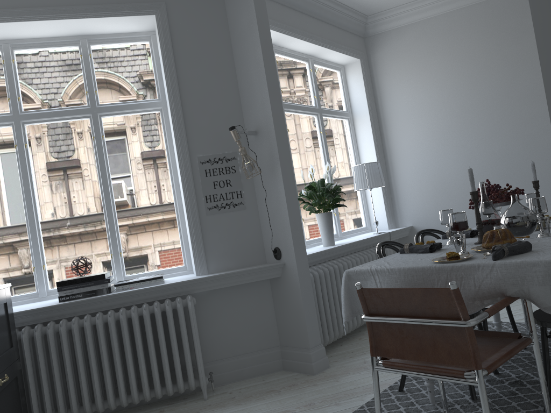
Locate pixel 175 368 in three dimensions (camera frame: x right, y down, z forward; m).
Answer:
(-0.69, 1.12, 3.30)

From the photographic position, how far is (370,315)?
6.72 ft

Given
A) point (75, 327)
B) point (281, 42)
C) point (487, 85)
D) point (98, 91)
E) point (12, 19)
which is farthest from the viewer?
point (487, 85)

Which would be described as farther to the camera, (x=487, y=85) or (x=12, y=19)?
(x=487, y=85)

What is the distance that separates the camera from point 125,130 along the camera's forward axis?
3.90 meters

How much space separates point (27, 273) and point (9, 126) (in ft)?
3.76

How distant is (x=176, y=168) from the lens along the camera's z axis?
394 centimetres

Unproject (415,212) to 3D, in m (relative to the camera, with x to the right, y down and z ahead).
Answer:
(1.64, 0.07, 5.60)

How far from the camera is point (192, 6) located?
3737mm

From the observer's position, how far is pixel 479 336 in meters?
2.19

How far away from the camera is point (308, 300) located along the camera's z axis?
355cm

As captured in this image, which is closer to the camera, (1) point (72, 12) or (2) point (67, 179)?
(1) point (72, 12)

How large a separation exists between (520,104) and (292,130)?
8.15ft

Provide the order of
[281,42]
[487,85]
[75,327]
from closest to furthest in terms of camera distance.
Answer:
[75,327]
[281,42]
[487,85]

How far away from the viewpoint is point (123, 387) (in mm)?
3217

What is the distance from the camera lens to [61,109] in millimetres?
3774

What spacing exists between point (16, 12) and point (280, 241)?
8.28ft

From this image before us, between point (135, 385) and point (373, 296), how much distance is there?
6.60 ft

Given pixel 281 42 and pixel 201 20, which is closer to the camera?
pixel 201 20

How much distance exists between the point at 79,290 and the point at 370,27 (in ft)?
14.3

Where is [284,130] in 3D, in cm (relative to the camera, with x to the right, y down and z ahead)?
(7, -58, 362)

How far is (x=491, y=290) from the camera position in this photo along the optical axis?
198cm

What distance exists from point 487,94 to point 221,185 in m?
3.32
